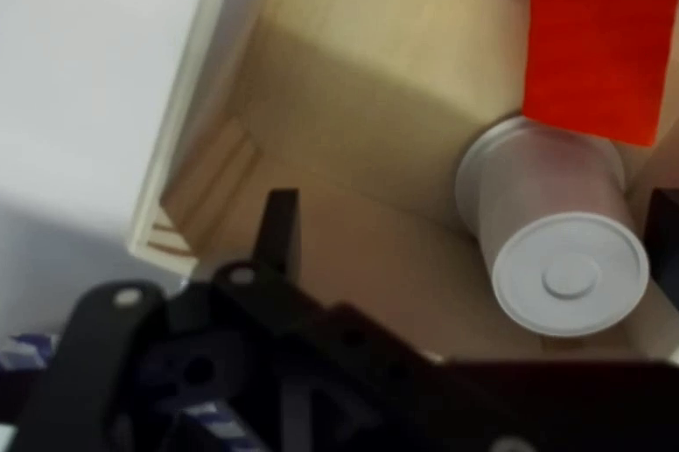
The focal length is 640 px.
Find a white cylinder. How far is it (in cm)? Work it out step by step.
Pixel: (540, 175)
Edges: (522, 117), (579, 334)
Size in the image = sqrt((579 - 522)^2 + (334 - 117)^2) = 224 px
True size ≈ 6.3 cm
Distance from the camera = focal length * true size / size in the image = 640 * 6.3 / 224 = 18.0 cm
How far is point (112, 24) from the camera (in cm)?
19.8
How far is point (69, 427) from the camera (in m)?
0.081
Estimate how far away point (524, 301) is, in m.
0.167
